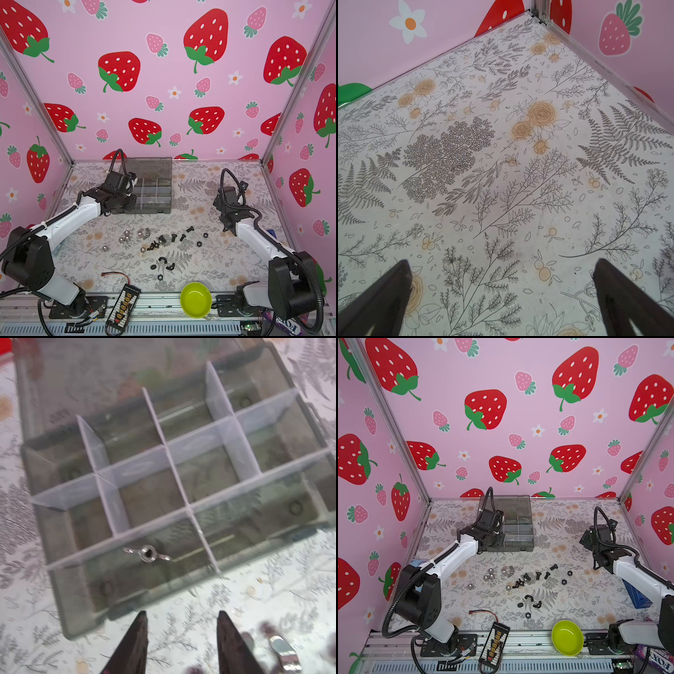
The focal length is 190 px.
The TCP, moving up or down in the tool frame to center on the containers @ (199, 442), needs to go 5.7cm up.
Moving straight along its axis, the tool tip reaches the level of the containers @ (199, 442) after 16.0cm.
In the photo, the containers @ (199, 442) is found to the right of the gripper.
